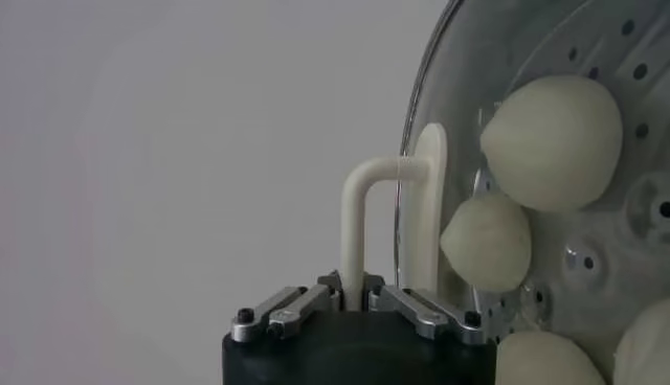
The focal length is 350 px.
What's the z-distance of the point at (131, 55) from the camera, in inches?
18.7
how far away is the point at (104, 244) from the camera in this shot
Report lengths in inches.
20.3
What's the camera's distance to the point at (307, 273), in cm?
54.1
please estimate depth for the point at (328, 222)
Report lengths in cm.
52.8
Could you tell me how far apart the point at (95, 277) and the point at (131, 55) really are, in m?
0.334
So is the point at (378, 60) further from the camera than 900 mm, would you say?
nope
